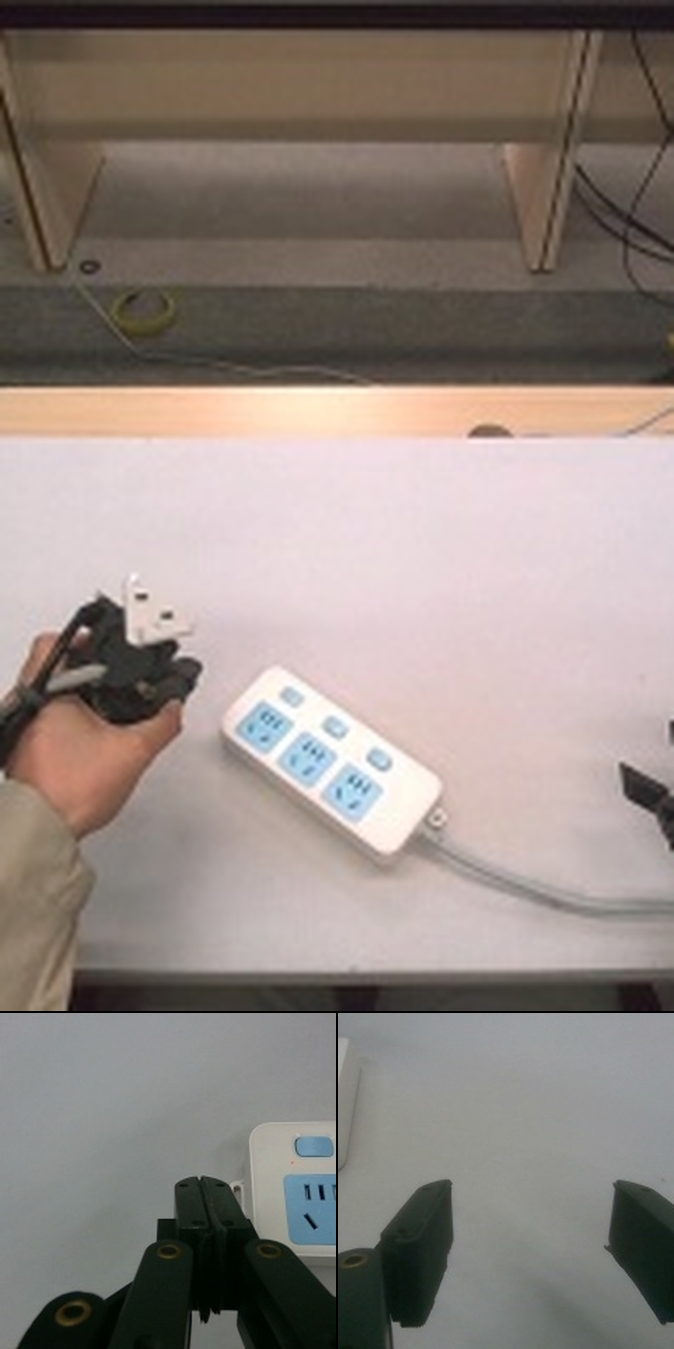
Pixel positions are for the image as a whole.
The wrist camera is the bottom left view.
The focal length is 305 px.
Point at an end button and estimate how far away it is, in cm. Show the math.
Location: (314, 1146)
Opposite edges: (294, 1146), (332, 1146)
Apparent span = 332 - 294 = 38 px
Real span ~ 1.9 cm
Depth = focal length * real span / apparent span = 305 * 1.9 / 38 = 15.2 cm
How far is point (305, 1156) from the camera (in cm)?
15.4
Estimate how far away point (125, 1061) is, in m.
0.23
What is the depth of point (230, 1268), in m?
0.08
